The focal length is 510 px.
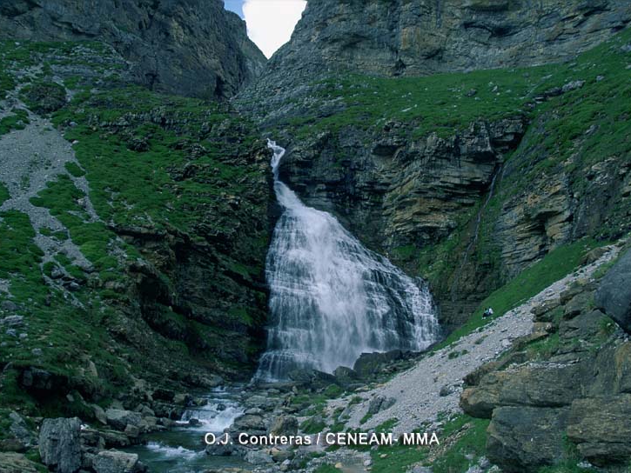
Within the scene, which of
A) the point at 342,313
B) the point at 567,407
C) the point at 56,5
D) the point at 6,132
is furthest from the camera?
the point at 56,5

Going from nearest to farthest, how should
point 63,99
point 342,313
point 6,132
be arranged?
point 342,313
point 6,132
point 63,99

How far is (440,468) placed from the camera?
40.9 ft

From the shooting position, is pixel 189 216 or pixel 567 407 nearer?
pixel 567 407

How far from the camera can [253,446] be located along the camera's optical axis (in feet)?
68.3

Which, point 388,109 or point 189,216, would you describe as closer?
point 189,216

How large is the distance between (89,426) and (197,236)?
2302 centimetres

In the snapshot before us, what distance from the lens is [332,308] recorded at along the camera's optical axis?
42767mm

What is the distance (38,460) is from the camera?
15068 millimetres

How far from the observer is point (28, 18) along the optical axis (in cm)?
7682

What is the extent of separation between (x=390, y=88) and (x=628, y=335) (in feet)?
236

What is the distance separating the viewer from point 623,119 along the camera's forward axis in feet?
127

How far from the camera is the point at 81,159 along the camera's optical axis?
50964mm

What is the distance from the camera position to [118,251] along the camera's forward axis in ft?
118

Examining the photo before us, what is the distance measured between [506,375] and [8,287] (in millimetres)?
26549

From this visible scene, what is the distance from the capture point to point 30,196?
41.6 metres

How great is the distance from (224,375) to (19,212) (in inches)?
784

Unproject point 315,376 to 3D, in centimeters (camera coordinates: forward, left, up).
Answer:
(3313, 0, -914)

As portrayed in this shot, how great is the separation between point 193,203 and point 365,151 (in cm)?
2265

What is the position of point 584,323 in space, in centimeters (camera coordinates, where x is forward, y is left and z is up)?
(1259, -673, -217)

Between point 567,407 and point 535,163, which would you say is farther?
point 535,163

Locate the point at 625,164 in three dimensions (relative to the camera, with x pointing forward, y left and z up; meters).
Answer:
(31.22, -19.27, 4.47)

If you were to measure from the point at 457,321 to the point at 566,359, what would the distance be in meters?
31.8
